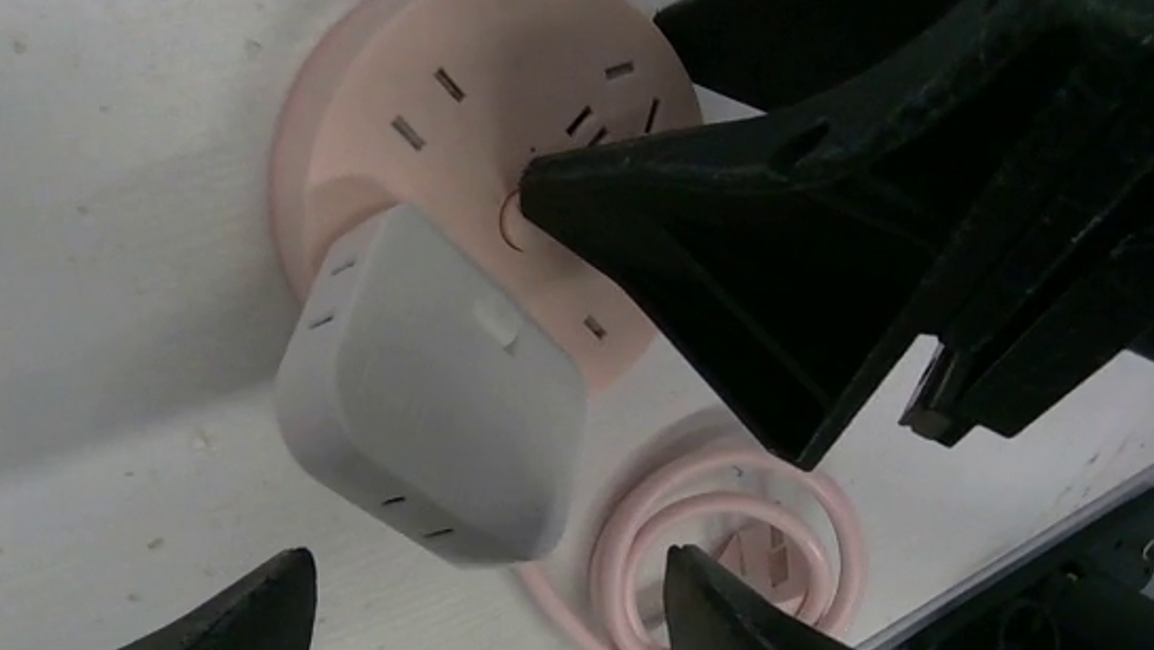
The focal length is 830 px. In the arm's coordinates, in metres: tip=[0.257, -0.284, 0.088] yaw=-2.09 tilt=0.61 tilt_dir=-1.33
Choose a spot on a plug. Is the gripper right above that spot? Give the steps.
Plug: pixel (428, 401)
Going straight down, the gripper lands at: (474, 533)
Offset right in the image ≈ -0.005 m
Offset up in the image ≈ 0.025 m
Image right, in the arm's axes = (cos(yaw), sin(yaw)) = (cos(-2.09), sin(-2.09)) = (-0.496, -0.868)
Image up, in the arm's axes = (-sin(yaw), cos(yaw)) = (0.868, -0.496)
Move = offset right · image right + offset up · image up = -0.005 · (-0.496, -0.868) + 0.025 · (0.868, -0.496) = (0.024, -0.008) m
New position = tip + move = (0.257, -0.284) + (0.024, -0.008) = (0.281, -0.292) m
Length of the move = √(0.024² + (-0.008)²) = 0.025 m
Lined up (within 0.02 m)? 0.025 ≥ 0.02, so no
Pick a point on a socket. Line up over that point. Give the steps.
Socket: pixel (460, 83)
Going straight down, the gripper lands at: (474, 533)
Offset right in the image ≈ 0.018 m
Offset up in the image ≈ 0.076 m
Image right, in the arm's axes = (cos(yaw), sin(yaw)) = (cos(-2.09), sin(-2.09)) = (-0.496, -0.868)
Image up, in the arm's axes = (-sin(yaw), cos(yaw)) = (0.868, -0.496)
Move = offset right · image right + offset up · image up = 0.018 · (-0.496, -0.868) + 0.076 · (0.868, -0.496) = (0.057, -0.053) m
New position = tip + move = (0.257, -0.284) + (0.057, -0.053) = (0.314, -0.337) m
Length of the move = √(0.057² + (-0.053)²) = 0.078 m
Lined up to begin with (within 0.02 m)? 0.078 ≥ 0.02, so no
